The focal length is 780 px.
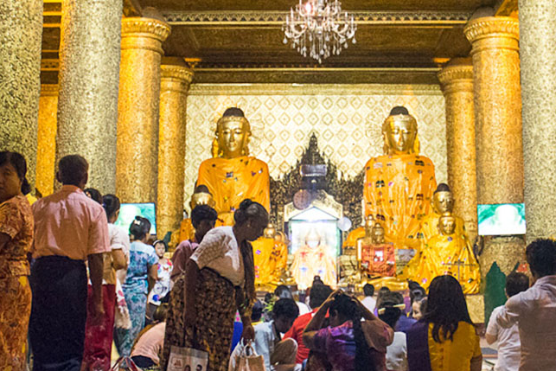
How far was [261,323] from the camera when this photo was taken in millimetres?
5929

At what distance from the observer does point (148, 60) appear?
12.6 meters

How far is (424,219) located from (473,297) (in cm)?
156

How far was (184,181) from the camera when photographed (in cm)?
1606

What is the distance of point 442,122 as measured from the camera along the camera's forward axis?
52.8 feet

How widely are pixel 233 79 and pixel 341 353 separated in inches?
482

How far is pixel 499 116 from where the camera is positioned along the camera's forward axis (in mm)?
11612

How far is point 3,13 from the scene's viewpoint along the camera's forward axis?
631 centimetres

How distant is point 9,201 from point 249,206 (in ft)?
4.18

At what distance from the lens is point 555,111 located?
30.1 ft

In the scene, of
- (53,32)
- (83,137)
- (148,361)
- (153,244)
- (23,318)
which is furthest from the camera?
(53,32)

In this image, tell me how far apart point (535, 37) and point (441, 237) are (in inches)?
126

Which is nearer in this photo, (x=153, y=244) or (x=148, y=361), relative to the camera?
(x=148, y=361)

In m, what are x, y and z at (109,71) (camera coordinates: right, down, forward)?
(-2.00, -1.37, 9.54)

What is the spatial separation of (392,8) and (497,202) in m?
3.79

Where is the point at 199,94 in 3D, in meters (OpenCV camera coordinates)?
(-1.63, -1.90, 16.51)

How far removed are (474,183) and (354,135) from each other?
2952mm

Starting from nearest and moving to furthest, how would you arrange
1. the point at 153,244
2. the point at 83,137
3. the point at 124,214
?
1. the point at 153,244
2. the point at 83,137
3. the point at 124,214

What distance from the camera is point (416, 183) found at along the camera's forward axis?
1298 cm

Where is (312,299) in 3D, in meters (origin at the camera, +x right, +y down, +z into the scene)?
(0.27, 0.89, 6.08)

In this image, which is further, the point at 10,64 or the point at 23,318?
the point at 10,64

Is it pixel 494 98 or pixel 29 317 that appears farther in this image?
pixel 494 98

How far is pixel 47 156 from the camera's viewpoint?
16.7m
